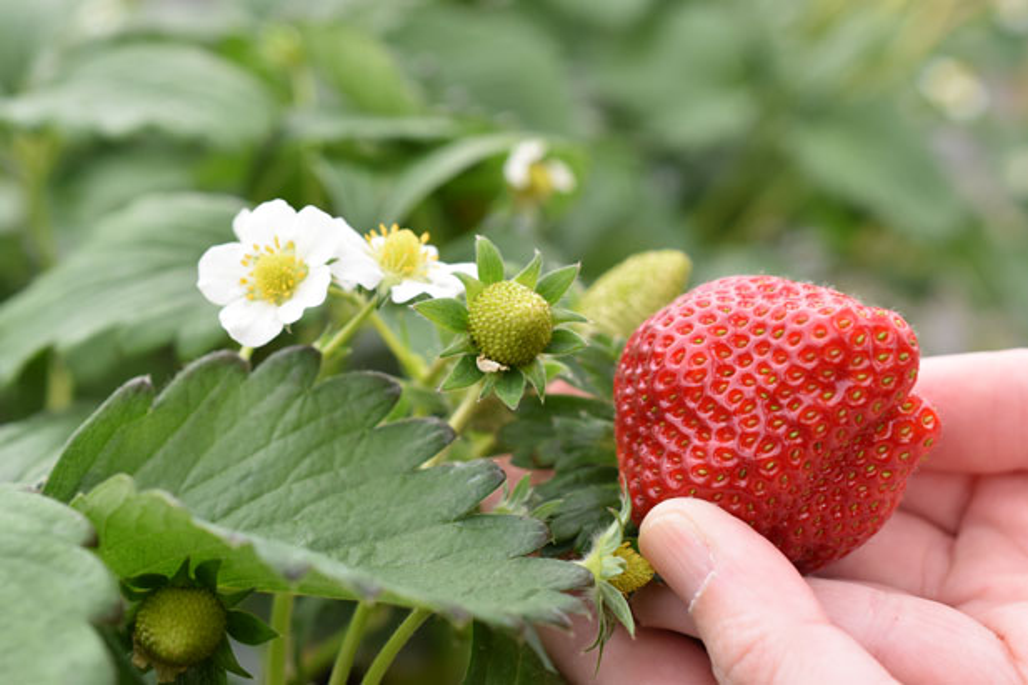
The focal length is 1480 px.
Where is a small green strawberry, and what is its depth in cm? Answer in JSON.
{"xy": [505, 327], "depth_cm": 24.0}
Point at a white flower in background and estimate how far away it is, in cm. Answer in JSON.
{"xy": [270, 269], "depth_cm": 25.3}
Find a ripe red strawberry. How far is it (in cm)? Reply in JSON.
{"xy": [775, 410], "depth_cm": 24.5}
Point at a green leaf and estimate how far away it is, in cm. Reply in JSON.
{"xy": [310, 494], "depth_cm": 24.3}
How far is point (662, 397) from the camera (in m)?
0.250
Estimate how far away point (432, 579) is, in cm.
23.1
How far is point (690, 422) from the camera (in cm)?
24.9
